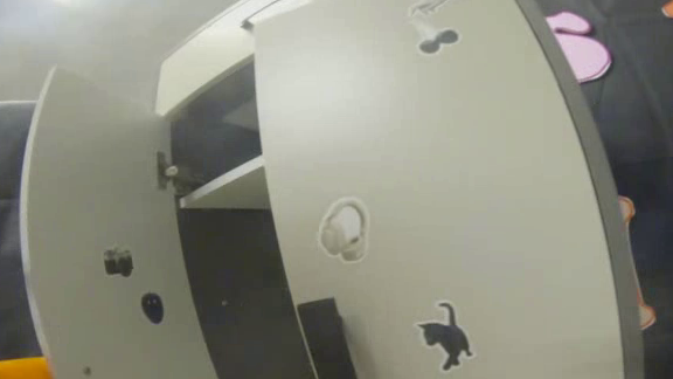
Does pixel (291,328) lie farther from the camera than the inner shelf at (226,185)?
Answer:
Yes.
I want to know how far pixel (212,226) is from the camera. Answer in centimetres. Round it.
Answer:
59
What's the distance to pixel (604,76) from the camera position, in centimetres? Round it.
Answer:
64
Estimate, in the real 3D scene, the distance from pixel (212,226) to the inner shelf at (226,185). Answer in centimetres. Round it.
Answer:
11
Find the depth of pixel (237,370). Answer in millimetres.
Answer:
510
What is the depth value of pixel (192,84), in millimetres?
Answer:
535
